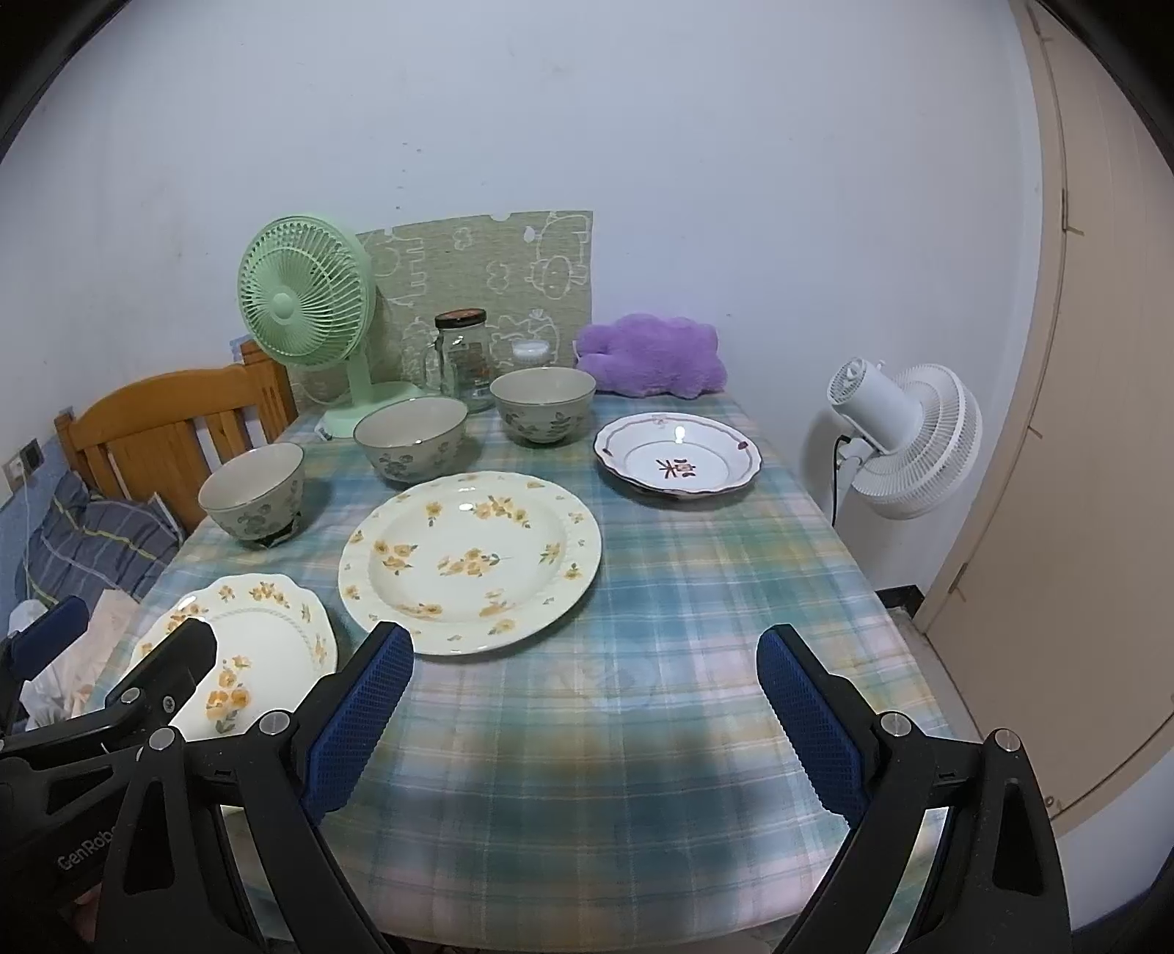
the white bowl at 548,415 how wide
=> I'd put it at 10.3 centimetres.
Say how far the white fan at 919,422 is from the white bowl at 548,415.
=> Best guess: 59.0 centimetres.
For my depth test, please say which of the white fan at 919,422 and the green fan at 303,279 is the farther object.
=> The more distant is the white fan.
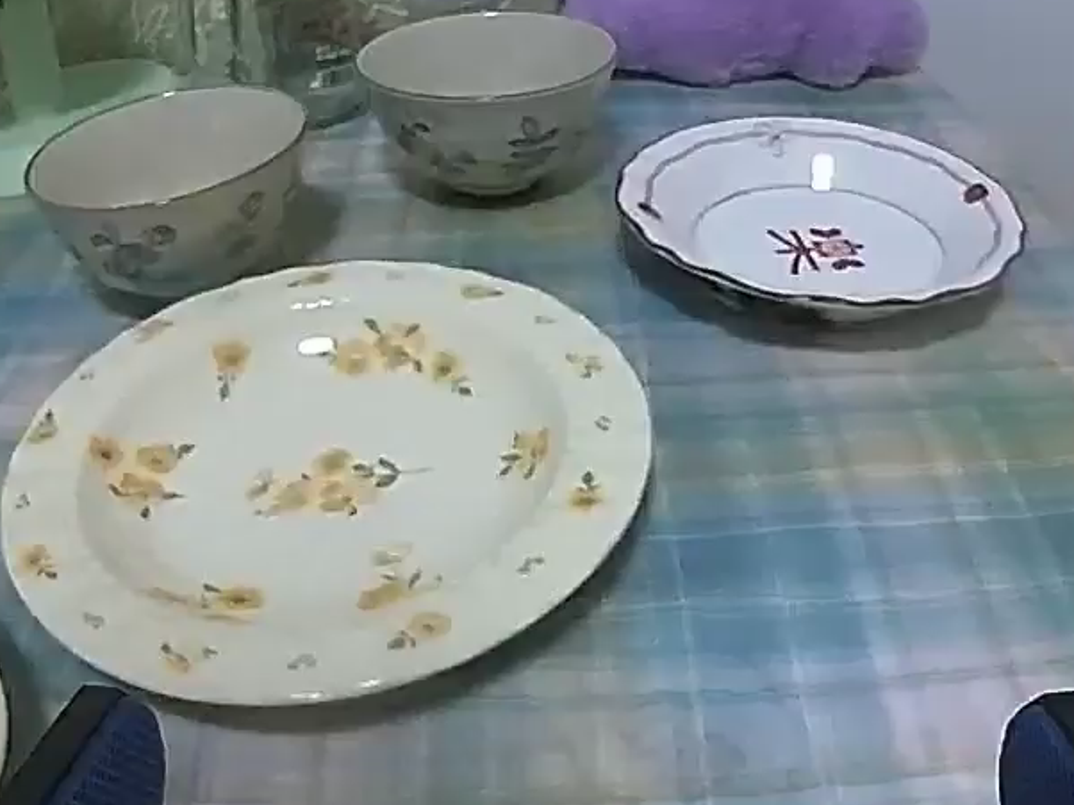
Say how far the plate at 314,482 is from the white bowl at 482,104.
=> Best guess: 19.3 centimetres.
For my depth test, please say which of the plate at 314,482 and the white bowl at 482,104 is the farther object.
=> The more distant is the white bowl.
